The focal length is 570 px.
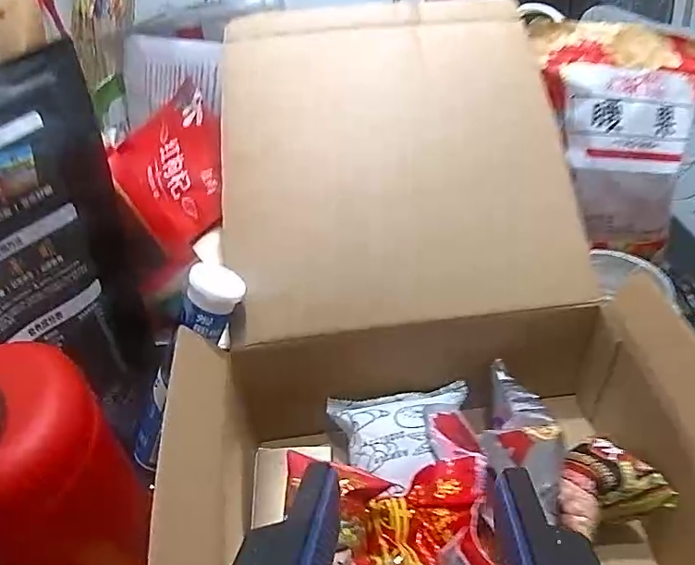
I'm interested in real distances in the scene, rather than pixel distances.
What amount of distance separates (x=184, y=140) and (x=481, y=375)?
0.30 m

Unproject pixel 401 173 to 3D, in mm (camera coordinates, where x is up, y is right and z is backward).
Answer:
(69, 33, -356)

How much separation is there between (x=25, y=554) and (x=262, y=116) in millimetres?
294

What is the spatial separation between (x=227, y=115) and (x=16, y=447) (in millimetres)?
253

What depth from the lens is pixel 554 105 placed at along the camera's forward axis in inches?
16.57

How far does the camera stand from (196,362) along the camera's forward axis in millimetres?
289

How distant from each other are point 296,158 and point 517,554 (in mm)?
306

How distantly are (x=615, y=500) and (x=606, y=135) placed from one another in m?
0.28

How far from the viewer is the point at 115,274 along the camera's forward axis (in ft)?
1.04

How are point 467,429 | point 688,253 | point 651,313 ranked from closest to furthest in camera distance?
point 651,313, point 467,429, point 688,253

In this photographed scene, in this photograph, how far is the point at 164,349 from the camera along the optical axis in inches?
14.05

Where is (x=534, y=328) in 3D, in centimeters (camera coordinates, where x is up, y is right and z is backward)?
(-2.8, 11.6, -34.1)

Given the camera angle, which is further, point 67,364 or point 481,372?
point 481,372

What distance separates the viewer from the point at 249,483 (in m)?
0.32

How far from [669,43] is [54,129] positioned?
0.46 metres

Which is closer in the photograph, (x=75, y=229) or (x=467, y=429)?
(x=75, y=229)

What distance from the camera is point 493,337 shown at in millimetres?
342

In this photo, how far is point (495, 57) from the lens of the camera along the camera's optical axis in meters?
0.38

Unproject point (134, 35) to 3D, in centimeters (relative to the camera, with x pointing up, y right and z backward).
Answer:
(22.8, -19.9, -46.4)

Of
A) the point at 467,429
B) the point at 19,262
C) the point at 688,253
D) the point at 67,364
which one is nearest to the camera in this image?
the point at 67,364

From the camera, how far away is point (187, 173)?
1.441 feet

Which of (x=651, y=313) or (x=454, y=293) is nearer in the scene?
(x=651, y=313)

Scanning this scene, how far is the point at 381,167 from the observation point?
0.36 meters
